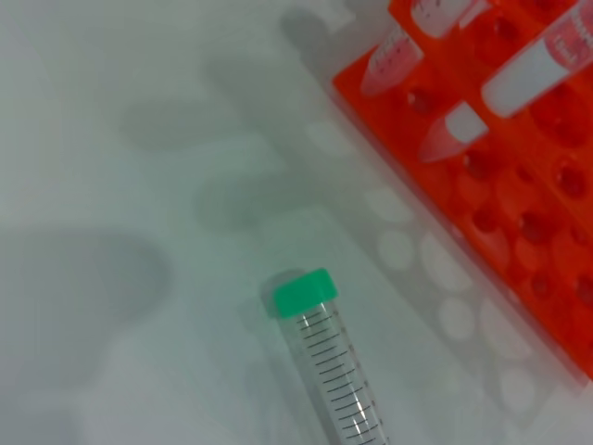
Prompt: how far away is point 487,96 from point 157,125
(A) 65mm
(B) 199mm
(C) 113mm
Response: C

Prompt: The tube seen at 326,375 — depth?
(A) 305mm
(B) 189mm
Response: B

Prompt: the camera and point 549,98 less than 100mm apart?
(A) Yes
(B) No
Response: B

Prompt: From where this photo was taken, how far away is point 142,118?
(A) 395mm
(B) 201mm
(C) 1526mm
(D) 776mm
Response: B

